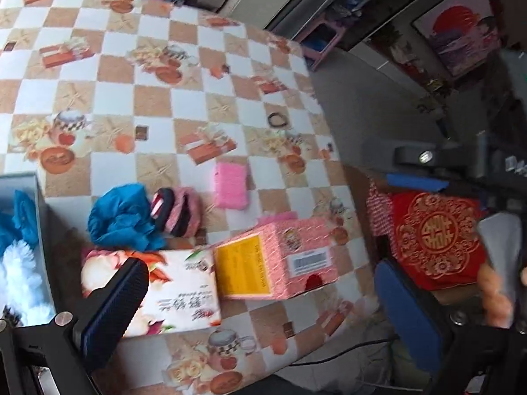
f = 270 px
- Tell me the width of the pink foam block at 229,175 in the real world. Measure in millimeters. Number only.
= 49
